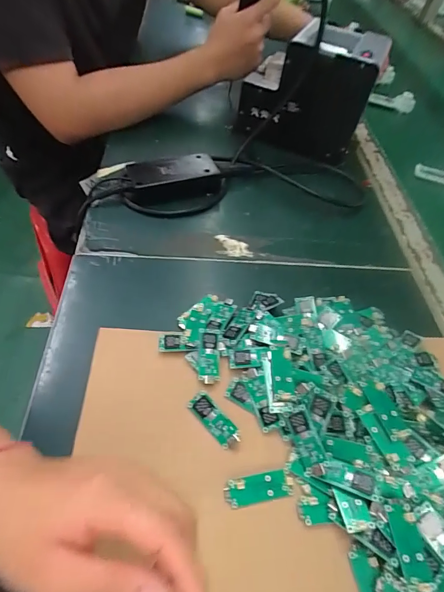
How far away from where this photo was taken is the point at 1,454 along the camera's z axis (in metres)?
0.216

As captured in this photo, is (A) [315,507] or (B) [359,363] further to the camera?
(B) [359,363]

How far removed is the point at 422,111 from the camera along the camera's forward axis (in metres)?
1.061

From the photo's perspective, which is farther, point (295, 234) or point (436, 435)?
point (295, 234)

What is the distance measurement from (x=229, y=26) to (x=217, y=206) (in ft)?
1.014

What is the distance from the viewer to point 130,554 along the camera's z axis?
0.537 ft

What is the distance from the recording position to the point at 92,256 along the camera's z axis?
1.310 ft

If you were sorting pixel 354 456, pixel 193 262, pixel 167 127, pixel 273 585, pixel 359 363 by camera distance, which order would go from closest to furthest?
pixel 273 585 < pixel 354 456 < pixel 359 363 < pixel 193 262 < pixel 167 127

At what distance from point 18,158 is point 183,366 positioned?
57.1 cm

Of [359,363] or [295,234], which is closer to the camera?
[359,363]

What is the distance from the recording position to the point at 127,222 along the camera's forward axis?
0.435 m

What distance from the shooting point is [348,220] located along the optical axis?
488mm

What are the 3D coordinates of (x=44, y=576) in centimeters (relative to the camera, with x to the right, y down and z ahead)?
(-8.1, 12.8, 16.5)

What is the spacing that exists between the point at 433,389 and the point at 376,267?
0.165 meters

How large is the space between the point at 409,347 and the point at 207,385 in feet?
0.677

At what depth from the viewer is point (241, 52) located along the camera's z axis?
56.4 cm

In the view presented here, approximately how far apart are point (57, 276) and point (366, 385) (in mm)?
863

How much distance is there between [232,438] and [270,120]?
17.65 inches

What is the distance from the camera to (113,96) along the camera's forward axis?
0.543 metres

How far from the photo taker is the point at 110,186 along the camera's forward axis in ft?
1.497

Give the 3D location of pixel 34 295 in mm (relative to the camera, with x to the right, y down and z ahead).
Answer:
(-628, -2, 1214)

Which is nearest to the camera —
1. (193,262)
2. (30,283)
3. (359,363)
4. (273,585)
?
(273,585)

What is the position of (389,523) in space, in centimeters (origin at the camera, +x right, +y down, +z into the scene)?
(11.5, 15.6, 24.9)
